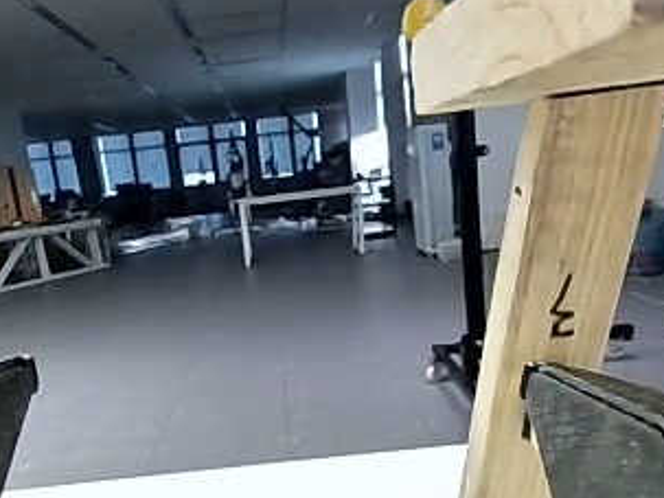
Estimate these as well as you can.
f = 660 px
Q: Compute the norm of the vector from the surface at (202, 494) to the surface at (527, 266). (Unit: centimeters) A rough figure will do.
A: Approximately 28 centimeters.
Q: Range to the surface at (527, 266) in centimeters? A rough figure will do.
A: Approximately 22 centimeters.
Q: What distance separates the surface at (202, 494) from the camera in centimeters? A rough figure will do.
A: Approximately 41 centimeters.
